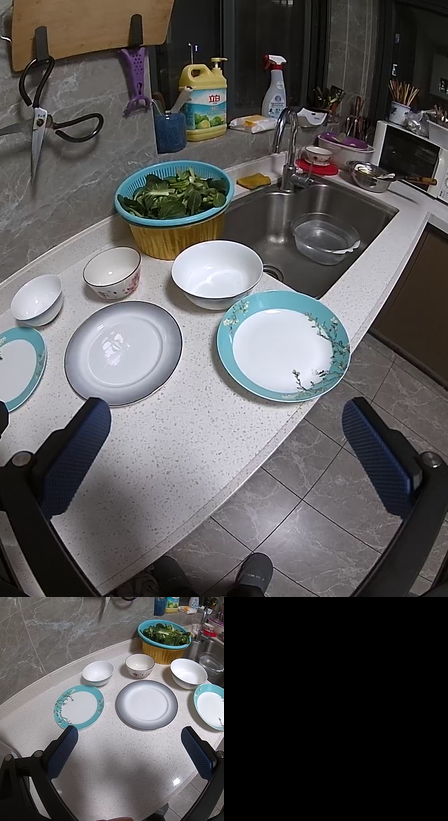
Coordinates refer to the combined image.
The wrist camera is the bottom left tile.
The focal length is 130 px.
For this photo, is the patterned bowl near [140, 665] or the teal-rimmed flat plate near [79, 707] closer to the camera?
The teal-rimmed flat plate.
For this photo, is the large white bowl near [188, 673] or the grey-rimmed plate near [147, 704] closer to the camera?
The grey-rimmed plate.
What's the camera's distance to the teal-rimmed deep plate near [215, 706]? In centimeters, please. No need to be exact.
49 cm.
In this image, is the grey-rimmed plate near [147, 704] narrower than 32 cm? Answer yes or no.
Yes.
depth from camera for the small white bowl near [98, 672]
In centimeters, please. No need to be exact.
58 cm.
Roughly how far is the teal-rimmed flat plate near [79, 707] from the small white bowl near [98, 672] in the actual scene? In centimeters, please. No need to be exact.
19 cm.
